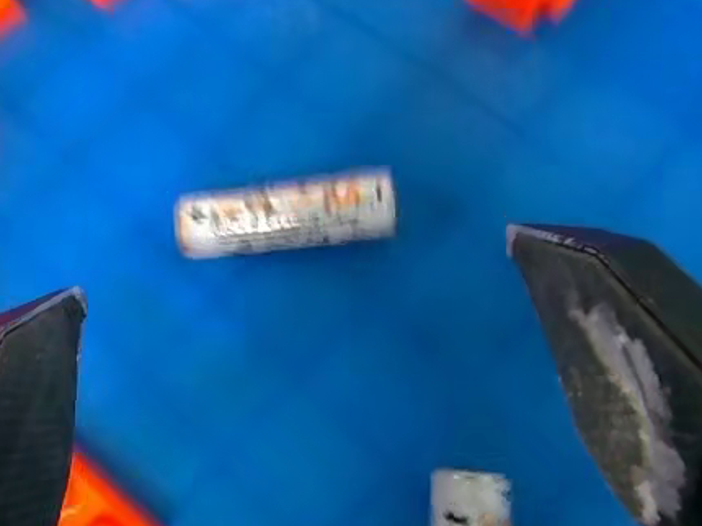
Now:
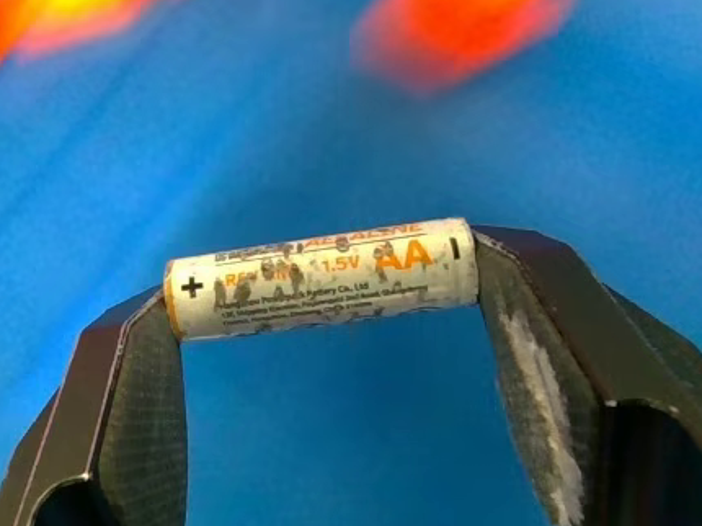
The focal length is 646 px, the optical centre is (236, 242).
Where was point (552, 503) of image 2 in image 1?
on the gripper
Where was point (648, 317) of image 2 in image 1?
on the gripper
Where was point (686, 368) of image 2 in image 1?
on the gripper
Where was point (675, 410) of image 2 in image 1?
on the gripper
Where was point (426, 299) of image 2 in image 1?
moved
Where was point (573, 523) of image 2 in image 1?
on the gripper
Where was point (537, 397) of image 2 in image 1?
on the gripper
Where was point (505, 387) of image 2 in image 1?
on the gripper
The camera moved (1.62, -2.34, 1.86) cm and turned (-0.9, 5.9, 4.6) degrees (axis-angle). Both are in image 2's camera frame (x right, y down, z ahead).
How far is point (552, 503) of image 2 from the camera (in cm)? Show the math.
Same point in image 1: it moves with the camera, so can't triangulate
Depth ≈ 7.1 cm
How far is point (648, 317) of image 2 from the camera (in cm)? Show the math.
Same point in image 1: it moves with the camera, so can't triangulate
Depth ≈ 7.0 cm
